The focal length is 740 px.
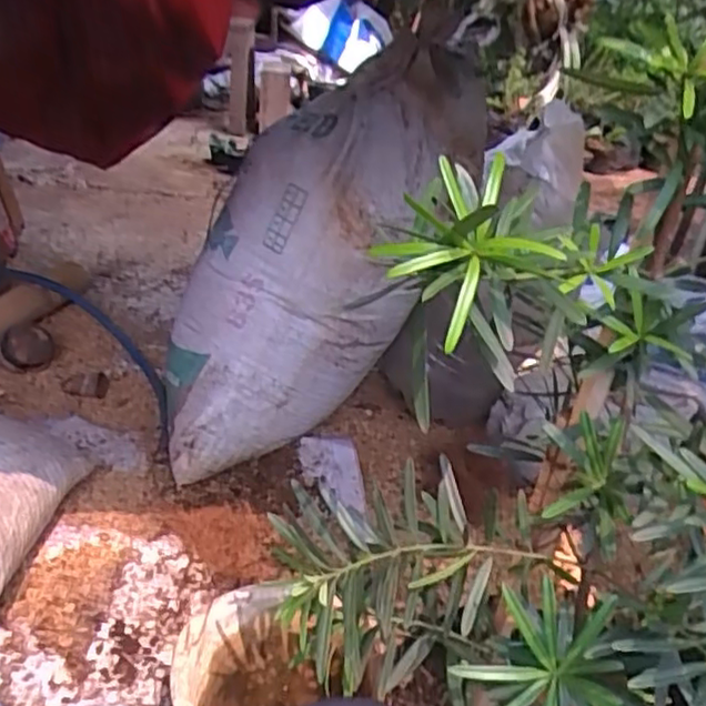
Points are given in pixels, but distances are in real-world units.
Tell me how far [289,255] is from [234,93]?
1688 mm

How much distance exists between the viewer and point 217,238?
3.690ft

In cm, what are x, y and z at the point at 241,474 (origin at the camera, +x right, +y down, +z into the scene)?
(-17.9, 19.5, 118.3)

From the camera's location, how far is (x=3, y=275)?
1.397m

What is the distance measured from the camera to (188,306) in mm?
1173

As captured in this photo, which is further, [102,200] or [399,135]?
[102,200]

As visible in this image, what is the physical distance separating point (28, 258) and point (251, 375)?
2.501 ft

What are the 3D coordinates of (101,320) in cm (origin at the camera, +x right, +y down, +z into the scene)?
(-48.7, -6.3, 143.0)

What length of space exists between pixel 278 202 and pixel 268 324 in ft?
0.617

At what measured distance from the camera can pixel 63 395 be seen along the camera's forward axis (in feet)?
4.230

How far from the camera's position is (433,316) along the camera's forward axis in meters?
1.223

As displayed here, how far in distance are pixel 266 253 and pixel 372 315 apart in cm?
19.3

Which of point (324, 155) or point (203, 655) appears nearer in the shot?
point (203, 655)

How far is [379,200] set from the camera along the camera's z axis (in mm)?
1023

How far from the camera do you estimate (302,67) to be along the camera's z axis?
2.553 metres

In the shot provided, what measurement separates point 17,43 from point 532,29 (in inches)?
75.72

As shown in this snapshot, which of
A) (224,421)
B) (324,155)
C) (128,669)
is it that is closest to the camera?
(128,669)

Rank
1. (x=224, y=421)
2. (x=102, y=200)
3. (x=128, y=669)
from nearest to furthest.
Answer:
1. (x=128, y=669)
2. (x=224, y=421)
3. (x=102, y=200)

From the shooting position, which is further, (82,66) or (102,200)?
(102,200)

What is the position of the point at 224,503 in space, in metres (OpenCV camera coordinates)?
(-0.193, 0.227, 1.111)

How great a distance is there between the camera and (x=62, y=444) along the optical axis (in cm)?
105.3

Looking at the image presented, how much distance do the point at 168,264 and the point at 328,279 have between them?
673mm

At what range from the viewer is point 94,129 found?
1367 millimetres
